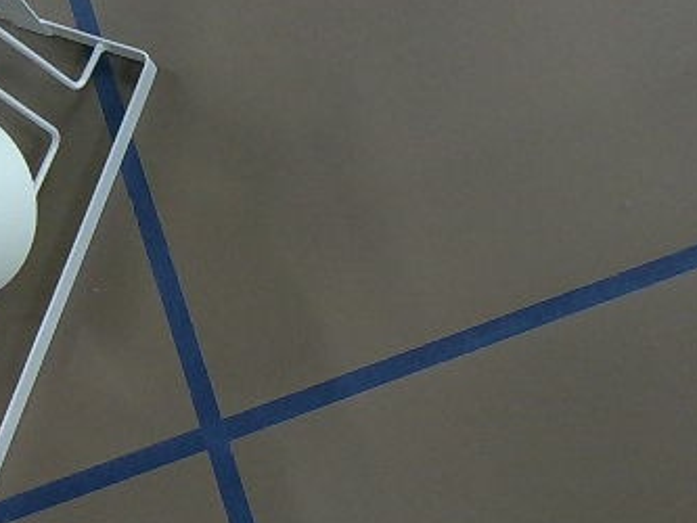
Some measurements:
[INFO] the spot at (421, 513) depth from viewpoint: 16.5 inches
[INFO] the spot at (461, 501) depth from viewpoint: 16.5 inches
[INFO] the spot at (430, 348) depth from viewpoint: 17.0 inches
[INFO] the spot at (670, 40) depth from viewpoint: 17.6 inches
